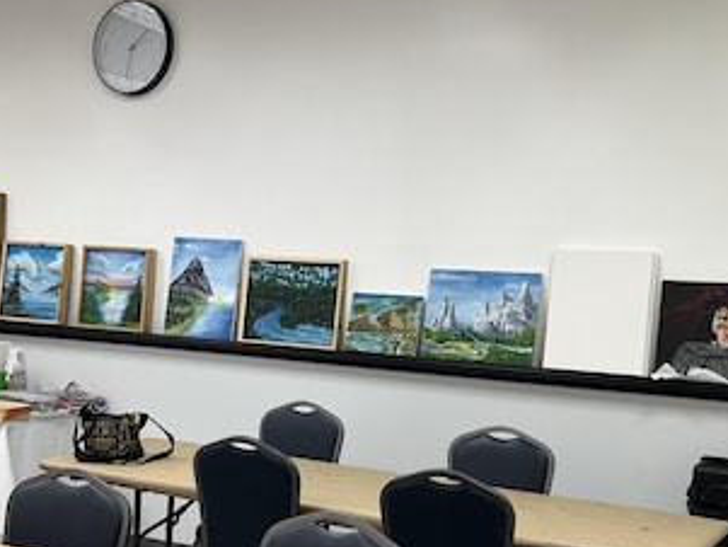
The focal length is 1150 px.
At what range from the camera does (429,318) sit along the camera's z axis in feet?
16.9

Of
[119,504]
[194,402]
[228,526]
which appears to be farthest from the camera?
[194,402]

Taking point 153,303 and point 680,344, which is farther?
point 153,303

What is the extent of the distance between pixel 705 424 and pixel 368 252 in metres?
1.67

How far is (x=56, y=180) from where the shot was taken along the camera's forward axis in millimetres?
6202

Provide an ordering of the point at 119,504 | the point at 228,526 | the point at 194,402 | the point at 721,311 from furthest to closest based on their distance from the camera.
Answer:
the point at 194,402 → the point at 721,311 → the point at 228,526 → the point at 119,504

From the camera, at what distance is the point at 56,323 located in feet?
19.7

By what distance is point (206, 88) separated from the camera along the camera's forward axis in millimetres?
5799

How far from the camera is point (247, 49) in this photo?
570 centimetres

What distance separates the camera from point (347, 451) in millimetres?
5283

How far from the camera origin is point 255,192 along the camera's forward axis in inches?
223

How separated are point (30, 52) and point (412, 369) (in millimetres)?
2918

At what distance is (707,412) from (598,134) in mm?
1231

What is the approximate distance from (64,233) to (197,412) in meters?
1.32

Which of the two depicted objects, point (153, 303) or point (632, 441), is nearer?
point (632, 441)

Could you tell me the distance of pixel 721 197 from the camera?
471 centimetres

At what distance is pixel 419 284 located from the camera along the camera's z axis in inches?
207

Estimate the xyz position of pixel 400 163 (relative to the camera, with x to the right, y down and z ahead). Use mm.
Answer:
(161, -502, 5322)

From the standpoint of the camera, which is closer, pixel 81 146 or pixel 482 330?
pixel 482 330

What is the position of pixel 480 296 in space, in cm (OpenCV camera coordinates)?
(50, 10, 506)

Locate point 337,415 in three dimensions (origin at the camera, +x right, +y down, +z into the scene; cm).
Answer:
(-13, 66, 530)

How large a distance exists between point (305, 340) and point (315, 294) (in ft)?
0.73

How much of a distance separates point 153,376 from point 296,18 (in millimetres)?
1908
